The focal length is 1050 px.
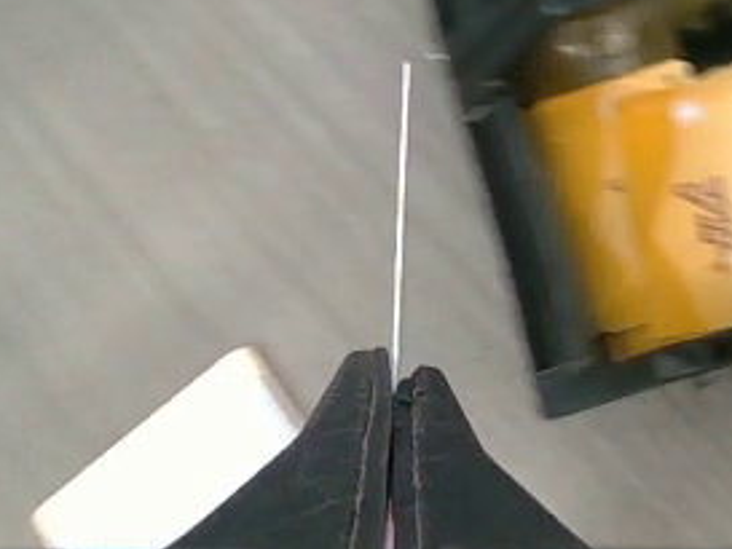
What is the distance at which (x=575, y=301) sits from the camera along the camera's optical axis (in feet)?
1.06

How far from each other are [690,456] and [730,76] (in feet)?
0.42

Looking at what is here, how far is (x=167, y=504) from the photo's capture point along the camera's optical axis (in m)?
0.39

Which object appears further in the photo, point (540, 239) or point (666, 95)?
point (666, 95)

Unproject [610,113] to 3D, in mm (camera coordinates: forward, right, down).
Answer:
(358, 84, -56)

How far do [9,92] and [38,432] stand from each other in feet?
0.47

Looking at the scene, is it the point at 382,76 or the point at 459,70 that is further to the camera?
the point at 382,76

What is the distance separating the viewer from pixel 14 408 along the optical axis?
417 millimetres

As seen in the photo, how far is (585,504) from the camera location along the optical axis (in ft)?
1.16

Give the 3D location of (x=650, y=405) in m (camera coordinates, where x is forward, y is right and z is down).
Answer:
(0.353, 0.097, 0.045)

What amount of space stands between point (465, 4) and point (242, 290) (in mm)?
135

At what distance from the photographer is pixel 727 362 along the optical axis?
27.7cm

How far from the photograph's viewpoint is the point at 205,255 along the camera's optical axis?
40.6 cm

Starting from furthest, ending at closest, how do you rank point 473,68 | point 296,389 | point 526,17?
1. point 296,389
2. point 473,68
3. point 526,17

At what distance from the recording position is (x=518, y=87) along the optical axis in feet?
1.13

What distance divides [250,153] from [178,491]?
130 millimetres

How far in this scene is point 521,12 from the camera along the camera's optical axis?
1.037 ft

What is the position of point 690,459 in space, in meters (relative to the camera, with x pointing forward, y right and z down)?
(0.347, 0.108, 0.062)

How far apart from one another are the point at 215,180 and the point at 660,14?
18.0 cm

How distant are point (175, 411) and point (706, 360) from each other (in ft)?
0.67

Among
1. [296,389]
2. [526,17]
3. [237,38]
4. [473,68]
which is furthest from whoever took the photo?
[237,38]

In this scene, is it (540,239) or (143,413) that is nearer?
(540,239)

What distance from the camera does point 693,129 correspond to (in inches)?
13.77
